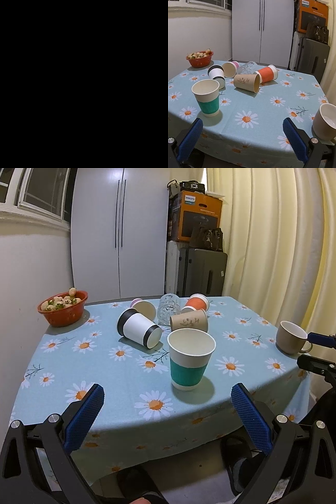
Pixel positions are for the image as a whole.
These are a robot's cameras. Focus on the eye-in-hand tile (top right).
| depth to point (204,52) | 26.0 inches |
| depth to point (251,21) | 57.5 inches |
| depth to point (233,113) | 11.6 inches |
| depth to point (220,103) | 12.9 inches |
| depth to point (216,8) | 41.8 inches |
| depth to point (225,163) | 18.1 inches |
